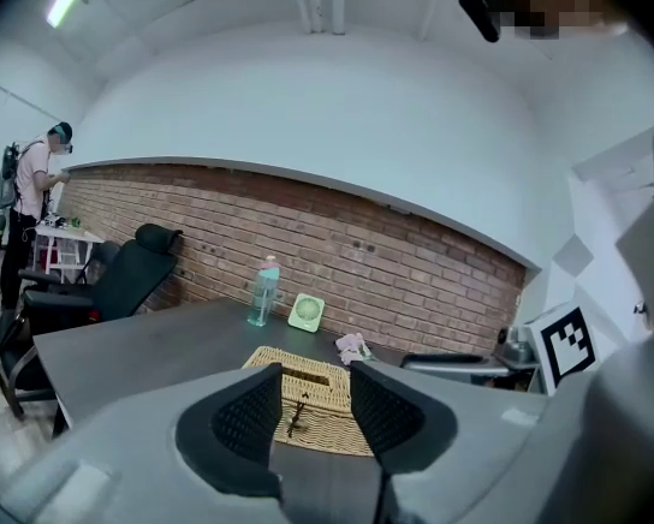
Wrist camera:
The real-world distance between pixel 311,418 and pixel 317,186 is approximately 37.0 inches.
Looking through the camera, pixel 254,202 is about 36.2 inches away.
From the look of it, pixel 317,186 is 36.0 inches from the camera.
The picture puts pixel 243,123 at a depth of 32.0 inches.
